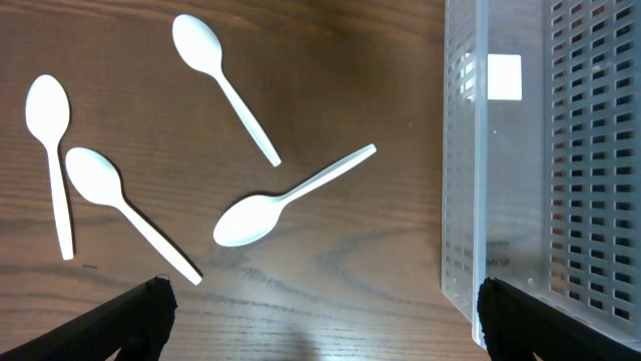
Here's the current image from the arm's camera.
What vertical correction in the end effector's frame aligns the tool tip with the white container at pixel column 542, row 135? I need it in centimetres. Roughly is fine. It's 3 cm down.
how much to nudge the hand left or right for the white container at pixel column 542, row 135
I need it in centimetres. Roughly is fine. It's 22 cm right.
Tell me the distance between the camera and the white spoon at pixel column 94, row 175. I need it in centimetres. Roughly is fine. 30 cm from the camera.
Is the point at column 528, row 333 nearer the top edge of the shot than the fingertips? No.
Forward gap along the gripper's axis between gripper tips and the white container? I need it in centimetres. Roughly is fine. Around 24 cm forward.
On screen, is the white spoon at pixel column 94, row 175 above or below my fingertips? In the picture, the white spoon at pixel column 94, row 175 is above the fingertips.
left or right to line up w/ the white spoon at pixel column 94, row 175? Left.
